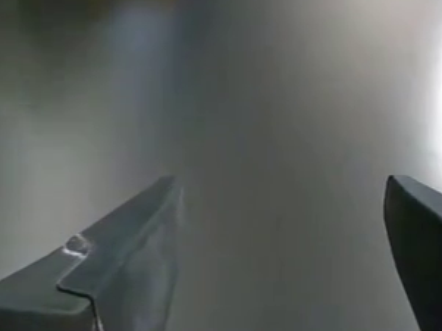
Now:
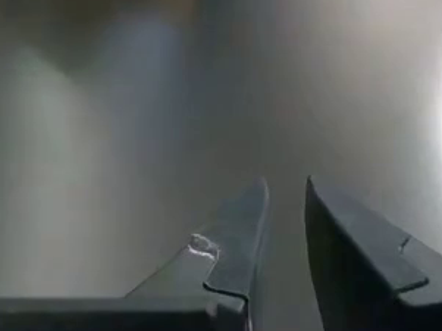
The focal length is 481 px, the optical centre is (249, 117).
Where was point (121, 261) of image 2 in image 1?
hidden
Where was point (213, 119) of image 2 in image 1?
[188, 103]
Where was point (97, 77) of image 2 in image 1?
[76, 62]
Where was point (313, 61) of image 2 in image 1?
[287, 46]
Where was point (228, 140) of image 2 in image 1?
[201, 122]
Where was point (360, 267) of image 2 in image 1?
on the gripper
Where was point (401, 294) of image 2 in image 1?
on the gripper
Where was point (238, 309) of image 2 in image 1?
on the gripper
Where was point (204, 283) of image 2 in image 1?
on the gripper
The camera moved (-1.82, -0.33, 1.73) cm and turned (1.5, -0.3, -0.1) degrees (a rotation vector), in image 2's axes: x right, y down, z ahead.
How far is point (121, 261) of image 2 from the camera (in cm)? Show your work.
Same point in image 1: hidden, so can't triangulate
Depth ~ 25.8 cm
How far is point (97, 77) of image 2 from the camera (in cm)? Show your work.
Same point in image 1: (76, 62)
Lens distortion: small
Corrected for the turn = (76, 62) rotated by (-1.5, 0.3, 0.1) degrees = (79, 75)
Disparity in x = 79 - 97 = -18 px
Pixels from centre = 79 - 249 = -170 px
Depth = (focal length * move right - pixels from centre * move ahead) / disparity = (481 * (-1.82) - (-170) * 1.73) / (-18) = (-875.42 - (-294.1)) / (-18) = -581.32 / (-18) = 32.3 cm
